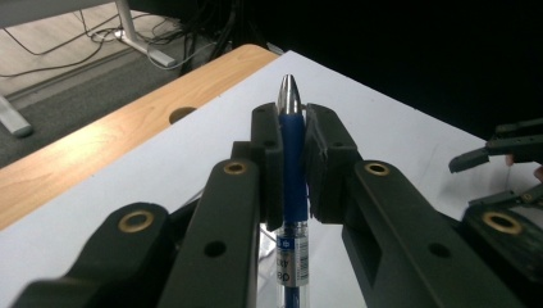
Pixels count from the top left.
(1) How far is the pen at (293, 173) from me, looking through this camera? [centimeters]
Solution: 10.1 centimeters
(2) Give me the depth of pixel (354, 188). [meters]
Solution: 0.077 meters
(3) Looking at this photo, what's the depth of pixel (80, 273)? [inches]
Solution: 1.9 inches
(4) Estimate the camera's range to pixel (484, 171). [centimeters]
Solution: 37.4 centimeters
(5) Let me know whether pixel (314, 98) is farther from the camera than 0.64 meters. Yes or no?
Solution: no
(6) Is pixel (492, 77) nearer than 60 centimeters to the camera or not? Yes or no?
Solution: no
